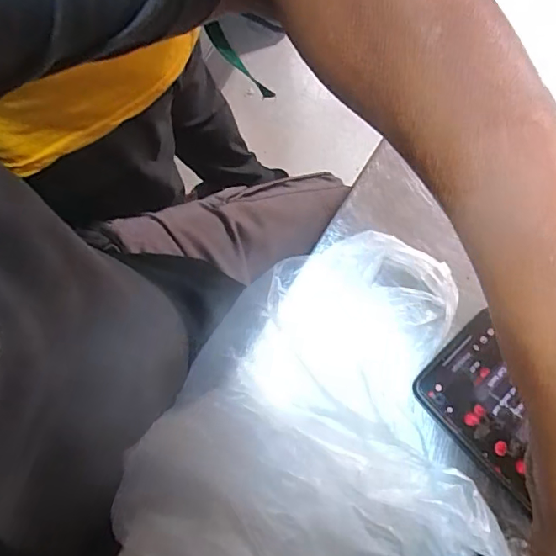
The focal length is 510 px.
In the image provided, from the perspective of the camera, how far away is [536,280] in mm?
132

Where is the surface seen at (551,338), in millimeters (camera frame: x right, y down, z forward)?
(72, 15, 128)

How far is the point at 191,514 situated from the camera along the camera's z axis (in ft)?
0.946

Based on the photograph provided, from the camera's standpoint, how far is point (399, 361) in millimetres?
324

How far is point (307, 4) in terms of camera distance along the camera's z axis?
0.620ft

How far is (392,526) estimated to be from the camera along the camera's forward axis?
11.17 inches

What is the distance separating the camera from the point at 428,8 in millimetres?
158

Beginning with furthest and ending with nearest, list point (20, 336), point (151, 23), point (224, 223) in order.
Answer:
point (224, 223)
point (20, 336)
point (151, 23)

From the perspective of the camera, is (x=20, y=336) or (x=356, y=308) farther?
(x=356, y=308)

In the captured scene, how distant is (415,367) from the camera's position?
325mm

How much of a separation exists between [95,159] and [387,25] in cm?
35.5

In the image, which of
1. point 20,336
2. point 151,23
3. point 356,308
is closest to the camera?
point 151,23

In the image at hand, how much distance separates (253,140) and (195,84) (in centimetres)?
54.5

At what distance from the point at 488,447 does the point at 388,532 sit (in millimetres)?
74

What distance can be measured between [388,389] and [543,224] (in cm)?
20.0

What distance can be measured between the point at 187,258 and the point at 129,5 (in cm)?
36.8

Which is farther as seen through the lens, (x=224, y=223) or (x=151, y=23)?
(x=224, y=223)

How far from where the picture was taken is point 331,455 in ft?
0.961

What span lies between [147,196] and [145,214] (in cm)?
2.4

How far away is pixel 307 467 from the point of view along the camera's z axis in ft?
0.939

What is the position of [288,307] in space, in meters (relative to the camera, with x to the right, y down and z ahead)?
(0.009, 0.016, 0.343)

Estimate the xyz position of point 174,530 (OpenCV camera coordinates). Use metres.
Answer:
(-0.049, 0.125, 0.291)
